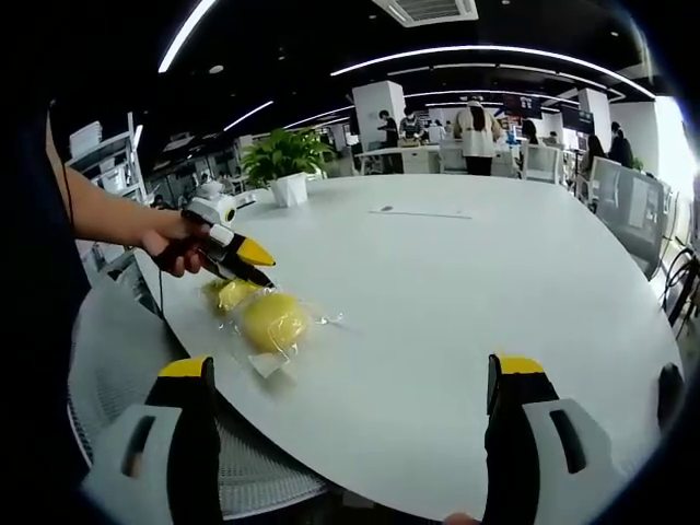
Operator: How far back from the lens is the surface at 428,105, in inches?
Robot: Depth: 210.2 inches.
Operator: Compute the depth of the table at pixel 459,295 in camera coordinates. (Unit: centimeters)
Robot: Depth: 28.7 centimeters.
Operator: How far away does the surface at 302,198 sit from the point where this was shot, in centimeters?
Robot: Estimated at 92.4 centimeters.
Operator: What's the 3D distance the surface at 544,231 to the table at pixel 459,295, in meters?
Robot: Roughly 0.326 meters.
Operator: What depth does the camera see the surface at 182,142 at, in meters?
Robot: It's roughly 4.363 meters from the lens.
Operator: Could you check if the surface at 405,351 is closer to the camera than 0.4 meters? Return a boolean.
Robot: true
